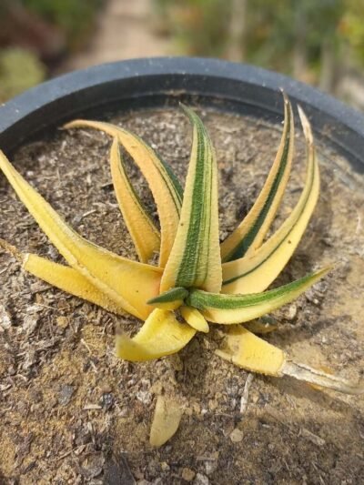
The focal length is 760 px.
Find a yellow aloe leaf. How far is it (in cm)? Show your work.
Position in the image: (197, 220)
Edges: (193, 286), (195, 113)
Size in the image = √((195 − 193)² + (286 − 113)²) = 173 px
Actual size ≈ 6.9 cm
Distance = focal length × actual size / size in the image = 760 × 6.9 / 173 = 30.3 cm
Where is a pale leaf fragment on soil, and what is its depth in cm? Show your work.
Position in the image: (165, 420)
Edges: (157, 446), (171, 399)
Size in the image = √((171 − 157)² + (446 − 399)²) = 49 px
Actual size ≈ 2.0 cm
Distance = focal length × actual size / size in the image = 760 × 2.0 / 49 = 31.0 cm
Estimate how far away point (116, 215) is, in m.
0.374
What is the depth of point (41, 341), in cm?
32.6
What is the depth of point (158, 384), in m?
0.319
